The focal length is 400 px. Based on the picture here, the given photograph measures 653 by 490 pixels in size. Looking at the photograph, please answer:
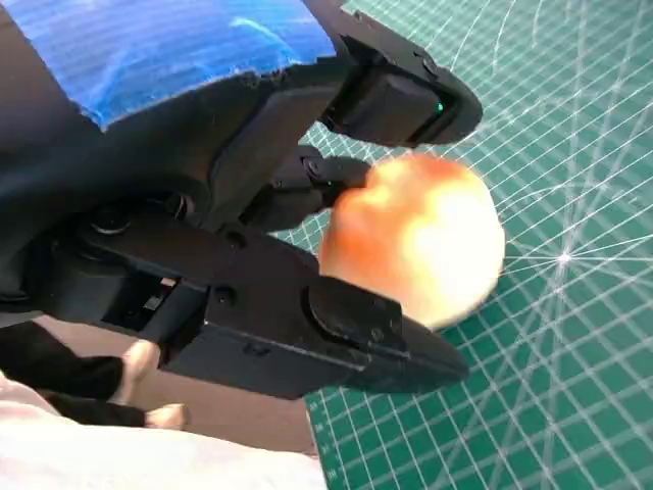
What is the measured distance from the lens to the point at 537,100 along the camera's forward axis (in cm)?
19.3

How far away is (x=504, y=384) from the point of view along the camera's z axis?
0.139m

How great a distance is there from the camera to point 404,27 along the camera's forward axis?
0.297 metres

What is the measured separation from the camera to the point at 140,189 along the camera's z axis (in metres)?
0.062

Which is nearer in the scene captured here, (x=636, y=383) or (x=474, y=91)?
(x=636, y=383)

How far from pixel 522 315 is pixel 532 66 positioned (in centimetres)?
13.7

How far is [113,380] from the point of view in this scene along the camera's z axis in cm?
139.6

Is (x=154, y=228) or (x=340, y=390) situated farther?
(x=340, y=390)

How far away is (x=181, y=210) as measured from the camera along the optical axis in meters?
0.070

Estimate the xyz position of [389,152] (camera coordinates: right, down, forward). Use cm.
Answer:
(3.8, -5.6, 23.5)

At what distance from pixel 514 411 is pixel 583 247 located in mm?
65

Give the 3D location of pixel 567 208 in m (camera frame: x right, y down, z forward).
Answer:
(0.096, -0.015, 0.158)

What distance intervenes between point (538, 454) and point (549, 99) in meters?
0.156

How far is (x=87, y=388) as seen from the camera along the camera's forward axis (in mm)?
1346

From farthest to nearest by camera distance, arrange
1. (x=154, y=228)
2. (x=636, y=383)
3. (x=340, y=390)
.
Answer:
(x=340, y=390)
(x=636, y=383)
(x=154, y=228)

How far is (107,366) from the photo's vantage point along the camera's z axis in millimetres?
1381

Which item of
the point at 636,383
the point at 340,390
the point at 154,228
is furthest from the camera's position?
the point at 340,390

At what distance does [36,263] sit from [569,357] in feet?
0.486

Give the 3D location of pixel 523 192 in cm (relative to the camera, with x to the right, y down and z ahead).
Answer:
(8.6, -2.4, 17.2)

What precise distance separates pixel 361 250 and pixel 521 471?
0.085 metres

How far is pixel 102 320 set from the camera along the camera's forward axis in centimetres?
6.6

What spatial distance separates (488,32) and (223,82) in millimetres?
239
